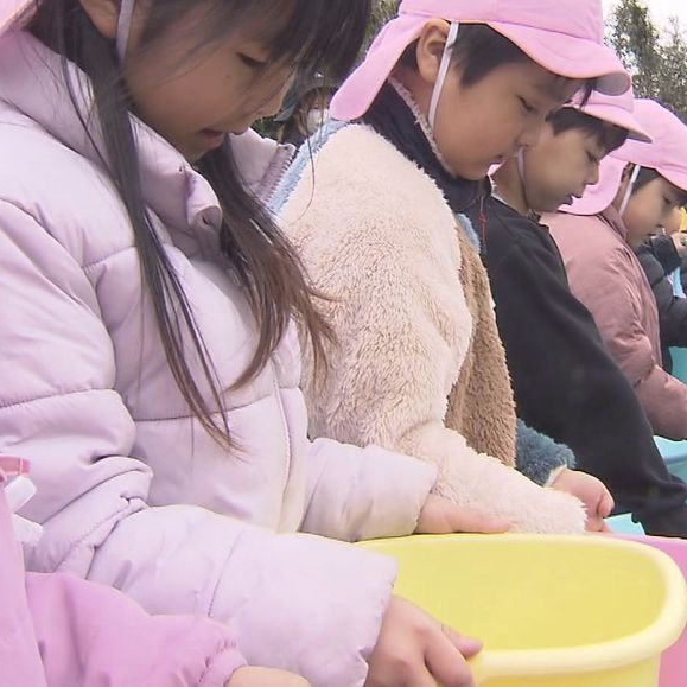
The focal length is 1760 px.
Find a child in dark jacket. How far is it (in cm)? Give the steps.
Position in the image: (564, 325)
Edges: (551, 115), (646, 530)
Size in the image = sqrt((646 - 551)**2 + (530 - 115)**2) = 426 px
Real size ~ 51.7 cm
Distance from the camera = focal length * real size / size in the image = 1760 * 51.7 / 426 = 213.6 cm
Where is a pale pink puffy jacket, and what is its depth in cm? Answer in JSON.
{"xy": [126, 390], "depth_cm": 140.8}
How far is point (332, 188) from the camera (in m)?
1.77
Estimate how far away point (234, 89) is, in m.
1.50
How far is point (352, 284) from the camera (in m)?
1.70
